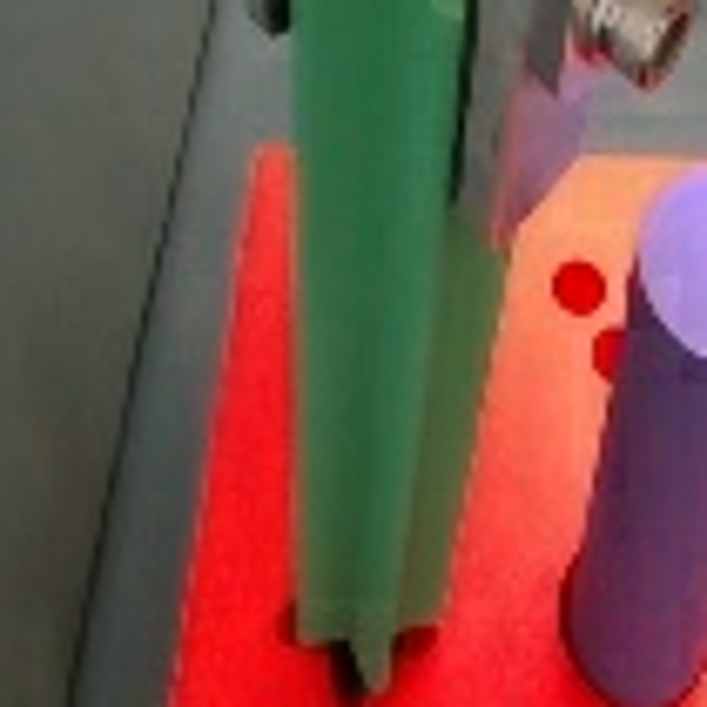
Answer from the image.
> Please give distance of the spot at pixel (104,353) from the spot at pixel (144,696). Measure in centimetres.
The distance from the spot at pixel (104,353) to the spot at pixel (144,696) is 8.4 centimetres.
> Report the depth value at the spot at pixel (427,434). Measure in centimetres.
Looking through the camera, the spot at pixel (427,434) is about 18.2 centimetres away.
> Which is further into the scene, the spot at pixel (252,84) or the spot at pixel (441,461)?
Of the pair the spot at pixel (252,84) and the spot at pixel (441,461), the one farther out is the spot at pixel (252,84).
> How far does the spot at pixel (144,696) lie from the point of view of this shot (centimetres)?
From the lens, the spot at pixel (144,696) is about 30.2 centimetres away.
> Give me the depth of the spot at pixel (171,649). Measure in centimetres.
In camera coordinates, the spot at pixel (171,649) has a depth of 30.8 centimetres.
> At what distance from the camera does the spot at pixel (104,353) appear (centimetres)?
The estimated depth of the spot at pixel (104,353) from the camera is 33.8 centimetres.
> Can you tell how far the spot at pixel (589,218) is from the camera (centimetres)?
In this image, the depth of the spot at pixel (589,218) is roughly 30.8 centimetres.
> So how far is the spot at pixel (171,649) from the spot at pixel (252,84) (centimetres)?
The distance of the spot at pixel (171,649) from the spot at pixel (252,84) is about 17.8 centimetres.
